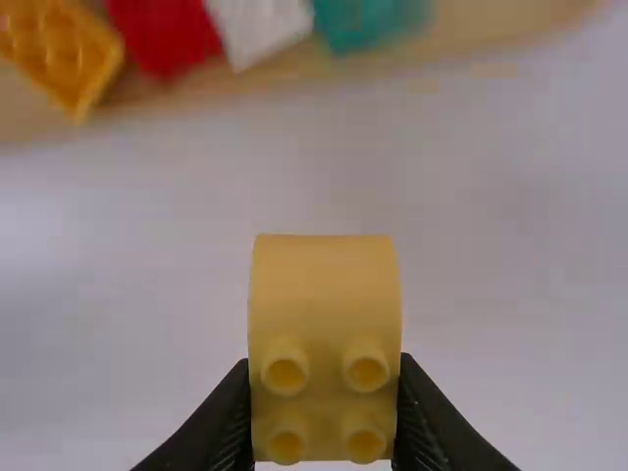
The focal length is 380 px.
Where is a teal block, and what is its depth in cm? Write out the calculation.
Location: (354, 25)
Edge pixels: (317, 27), (420, 27)
Apparent span = 420 - 317 = 103 px
True span ≈ 4.3 cm
Depth = focal length × true span / apparent span = 380 × 4.3 / 103 = 15.9 cm
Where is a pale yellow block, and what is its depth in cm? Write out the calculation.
Location: (326, 296)
Edge pixels: (249, 349), (399, 349)
Apparent span = 399 - 249 = 150 px
True span ≈ 3.0 cm
Depth = focal length × true span / apparent span = 380 × 3.0 / 150 = 7.6 cm
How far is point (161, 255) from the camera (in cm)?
18.0
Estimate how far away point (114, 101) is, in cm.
16.7
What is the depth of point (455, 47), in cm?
15.9
